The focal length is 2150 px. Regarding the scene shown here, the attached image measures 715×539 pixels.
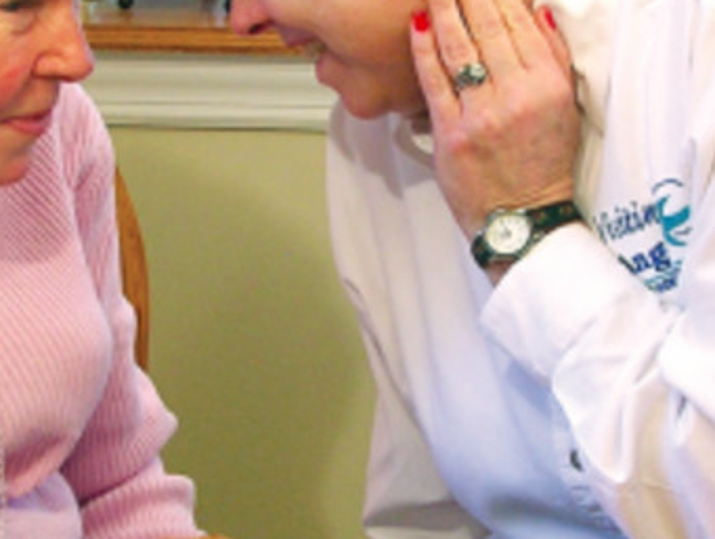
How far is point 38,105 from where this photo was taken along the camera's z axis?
1428 millimetres

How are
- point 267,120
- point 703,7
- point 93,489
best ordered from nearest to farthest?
1. point 703,7
2. point 93,489
3. point 267,120

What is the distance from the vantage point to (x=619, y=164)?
1.38 meters

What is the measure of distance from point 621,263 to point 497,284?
0.27ft

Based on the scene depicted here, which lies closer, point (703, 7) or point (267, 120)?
point (703, 7)

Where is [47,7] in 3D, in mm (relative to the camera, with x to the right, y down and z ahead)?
(-204, -172, 1405)

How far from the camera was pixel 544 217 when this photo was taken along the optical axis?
1367mm

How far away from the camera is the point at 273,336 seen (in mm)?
2164

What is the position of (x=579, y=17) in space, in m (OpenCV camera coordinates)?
(0.15, -0.17, 1.42)

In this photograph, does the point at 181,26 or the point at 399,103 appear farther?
the point at 181,26

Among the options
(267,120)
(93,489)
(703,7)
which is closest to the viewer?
(703,7)

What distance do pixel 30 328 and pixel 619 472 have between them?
17.3 inches

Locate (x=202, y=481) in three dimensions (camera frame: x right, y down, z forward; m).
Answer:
(-0.16, 0.22, 2.21)

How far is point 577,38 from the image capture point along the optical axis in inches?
55.8

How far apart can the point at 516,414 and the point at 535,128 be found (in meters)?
0.21

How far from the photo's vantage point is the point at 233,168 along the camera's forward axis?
2.12m

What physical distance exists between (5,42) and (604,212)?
1.33 ft

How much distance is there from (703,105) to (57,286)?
48cm

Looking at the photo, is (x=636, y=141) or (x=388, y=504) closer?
(x=636, y=141)

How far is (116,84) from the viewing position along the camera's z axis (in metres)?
2.11

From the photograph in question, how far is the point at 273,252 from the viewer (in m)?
2.13

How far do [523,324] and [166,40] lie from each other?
85 centimetres

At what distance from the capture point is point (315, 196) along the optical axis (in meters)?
2.11
